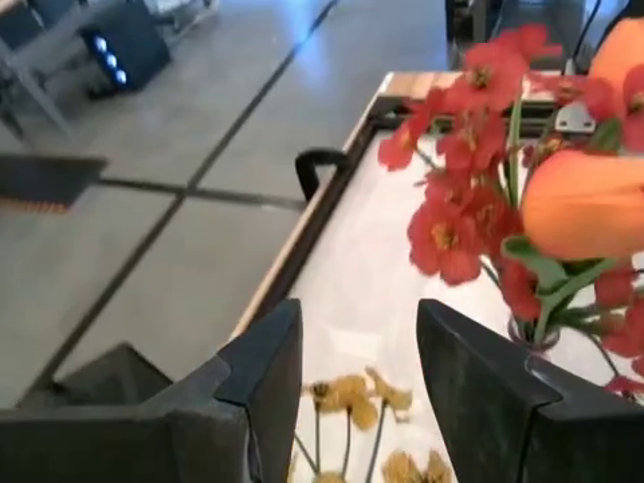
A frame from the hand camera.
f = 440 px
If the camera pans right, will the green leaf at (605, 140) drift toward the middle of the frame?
yes
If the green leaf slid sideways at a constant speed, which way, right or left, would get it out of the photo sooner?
right
